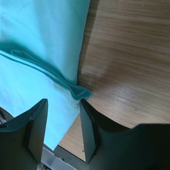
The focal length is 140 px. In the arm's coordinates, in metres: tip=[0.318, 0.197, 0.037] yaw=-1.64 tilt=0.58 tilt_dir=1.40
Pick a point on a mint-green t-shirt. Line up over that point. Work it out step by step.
Mint-green t-shirt: pixel (29, 42)
Spot straight below the gripper: (66, 97)
Error right in the image ≈ -0.049 m
Error up in the image ≈ 0.048 m
Image right, in the arm's axes = (cos(yaw), sin(yaw)) = (cos(-1.64), sin(-1.64)) = (-0.069, -0.998)
Image up, in the arm's axes = (-sin(yaw), cos(yaw)) = (0.998, -0.069)
Move = error right × image right + error up × image up = -0.049 × (-0.069, -0.998) + 0.048 × (0.998, -0.069) = (0.051, 0.046) m
Goal = tip + move = (0.318, 0.197) + (0.051, 0.046) = (0.369, 0.243) m
Distance to move = √(0.051² + 0.046²) = 0.069 m
Lined up before the move (within 0.02 m)? 0.069 ≥ 0.02, so no
